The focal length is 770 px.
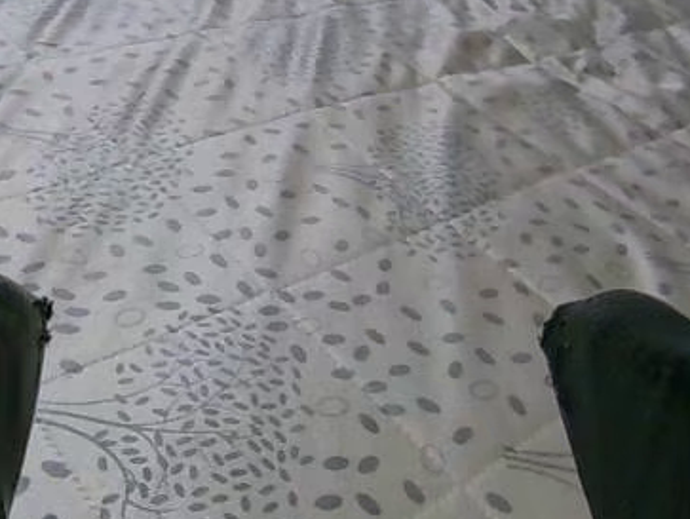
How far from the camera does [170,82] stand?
38.8cm

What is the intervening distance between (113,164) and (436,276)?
0.474ft

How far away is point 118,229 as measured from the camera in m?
0.296

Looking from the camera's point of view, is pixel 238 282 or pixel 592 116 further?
pixel 592 116

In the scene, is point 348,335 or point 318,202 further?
point 318,202

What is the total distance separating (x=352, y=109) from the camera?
1.333ft

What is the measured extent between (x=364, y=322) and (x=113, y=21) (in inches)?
9.69

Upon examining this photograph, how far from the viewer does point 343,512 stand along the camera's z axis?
0.227m

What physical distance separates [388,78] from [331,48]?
0.041 meters

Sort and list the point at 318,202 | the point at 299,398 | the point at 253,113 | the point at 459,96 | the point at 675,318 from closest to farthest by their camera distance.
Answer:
the point at 675,318
the point at 299,398
the point at 318,202
the point at 253,113
the point at 459,96

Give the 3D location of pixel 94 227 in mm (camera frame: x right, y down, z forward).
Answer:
(-98, -13, 294)

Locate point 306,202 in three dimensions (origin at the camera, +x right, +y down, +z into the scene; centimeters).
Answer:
(-1.7, -2.4, 33.7)

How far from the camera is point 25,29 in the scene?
397 millimetres

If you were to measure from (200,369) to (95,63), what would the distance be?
206mm

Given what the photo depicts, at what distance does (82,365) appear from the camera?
9.54 inches

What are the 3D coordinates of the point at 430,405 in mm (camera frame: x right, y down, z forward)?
(28, 50, 267)

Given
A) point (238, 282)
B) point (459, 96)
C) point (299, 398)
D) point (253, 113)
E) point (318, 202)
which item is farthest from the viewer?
point (459, 96)

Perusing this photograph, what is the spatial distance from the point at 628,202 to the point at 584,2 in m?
0.263

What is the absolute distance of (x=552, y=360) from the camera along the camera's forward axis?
109 mm

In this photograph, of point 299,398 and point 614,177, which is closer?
point 299,398

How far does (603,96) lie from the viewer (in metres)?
0.488

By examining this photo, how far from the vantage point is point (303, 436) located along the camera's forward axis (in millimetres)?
244
